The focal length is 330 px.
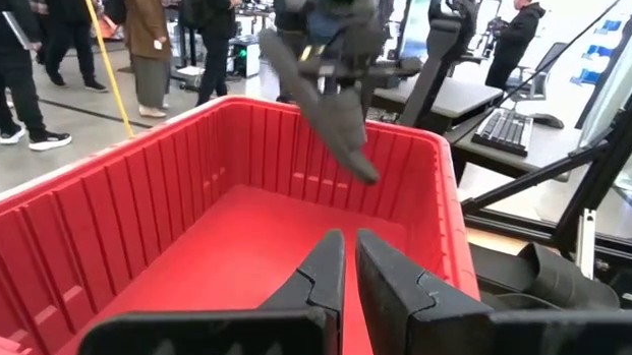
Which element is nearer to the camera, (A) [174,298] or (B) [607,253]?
(A) [174,298]

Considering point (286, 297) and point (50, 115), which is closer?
point (286, 297)

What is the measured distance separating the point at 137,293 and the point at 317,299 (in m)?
0.469

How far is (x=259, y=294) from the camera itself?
470 millimetres

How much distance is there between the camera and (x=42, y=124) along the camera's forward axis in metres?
2.485

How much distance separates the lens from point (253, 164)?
68.9 cm

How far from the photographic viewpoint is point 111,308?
412 mm

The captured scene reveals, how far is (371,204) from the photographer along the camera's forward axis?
2.136 ft

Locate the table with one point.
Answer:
(579,149)

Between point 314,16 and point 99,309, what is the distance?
466 millimetres

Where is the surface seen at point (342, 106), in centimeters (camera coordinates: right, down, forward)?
(3.7, -9.9, 45.9)

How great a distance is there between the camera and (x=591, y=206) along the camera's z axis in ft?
2.029

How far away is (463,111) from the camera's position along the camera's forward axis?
1.018 metres

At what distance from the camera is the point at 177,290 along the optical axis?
1.496 ft

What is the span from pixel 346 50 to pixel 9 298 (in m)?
0.449

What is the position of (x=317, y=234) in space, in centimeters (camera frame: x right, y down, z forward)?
(0.2, 10.4, 59.9)

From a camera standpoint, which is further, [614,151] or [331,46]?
[614,151]
